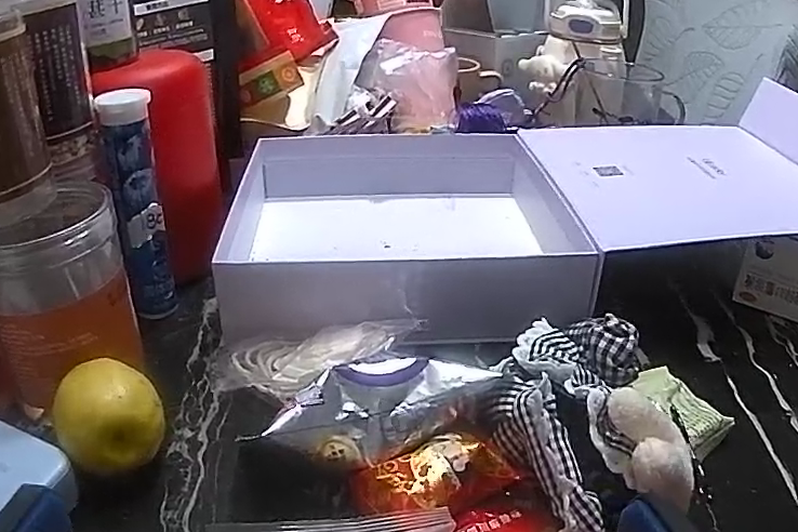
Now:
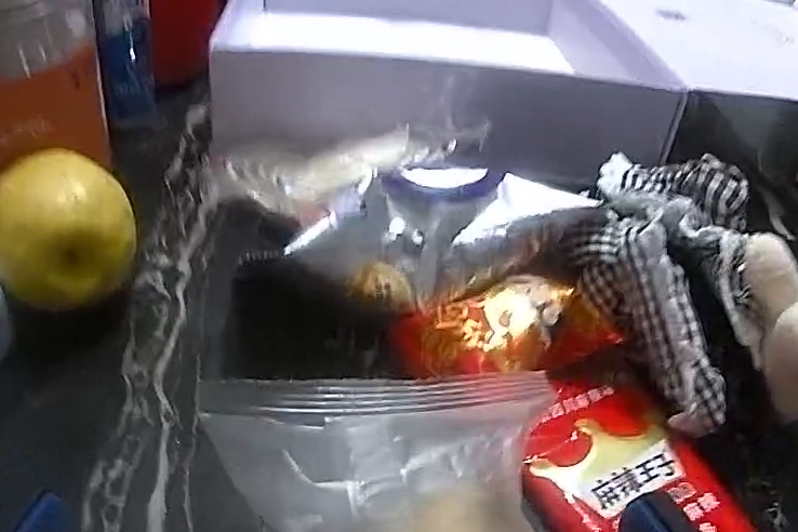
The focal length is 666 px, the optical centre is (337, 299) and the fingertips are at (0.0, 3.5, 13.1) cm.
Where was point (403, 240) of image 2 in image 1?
[354, 416]
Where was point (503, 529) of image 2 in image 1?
out of view
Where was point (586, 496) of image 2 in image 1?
out of view
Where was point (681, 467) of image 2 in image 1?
out of view
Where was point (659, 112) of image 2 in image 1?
[581, 273]
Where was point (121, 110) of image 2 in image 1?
[149, 307]
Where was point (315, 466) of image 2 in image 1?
out of view
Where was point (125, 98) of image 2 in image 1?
[152, 297]
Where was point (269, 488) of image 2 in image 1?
out of view
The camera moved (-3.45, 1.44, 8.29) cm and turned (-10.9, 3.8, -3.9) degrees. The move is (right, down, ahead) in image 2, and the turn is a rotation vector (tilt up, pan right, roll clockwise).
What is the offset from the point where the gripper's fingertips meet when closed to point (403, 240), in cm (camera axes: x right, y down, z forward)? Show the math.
In image 1: (354, 416)
Lens distortion: small
With the camera's turn undone = (354, 416) rotated by (10.9, -3.8, 3.9) degrees = (306, 288)
Parallax in x = 306 - 403 = -97 px
Pixels from centre = 306 - 337 = -31 px
Depth = (focal length * move right - pixels from centre * move ahead) / parallax = (666 * (-3.45) - (-31) * 8.29) / (-97) = (-2297.7 - (-256.99)) / (-97) = -2040.71 / (-97) = 21.0 cm
Right of the camera = (x - centre x) * depth / focal length = (403 - 337) * 21.0 / 666 = 2.1 cm
Down from the camera = (y - centre y) * depth / focal length = (240 - 299) * 21.0 / 666 = -1.9 cm
Offset = (right, down, depth) - fingertips = (2.1, -1.9, 21.0) - (0.0, 3.5, 13.1) = (2.1, -5.4, 7.9) cm
Would closing now pinch that exact spot? no
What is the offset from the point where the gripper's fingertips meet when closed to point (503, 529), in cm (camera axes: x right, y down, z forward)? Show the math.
In image 1: out of view, so can't triangulate
Depth by eye ~ 15.8 cm
Right of the camera ~ 4.2 cm
Down from the camera ~ 5.8 cm
Offset = (right, down, depth) - fingertips = (4.2, 5.8, 15.8) - (0.0, 3.5, 13.1) = (4.2, 2.3, 2.7) cm
Would closing now pinch that exact spot? no
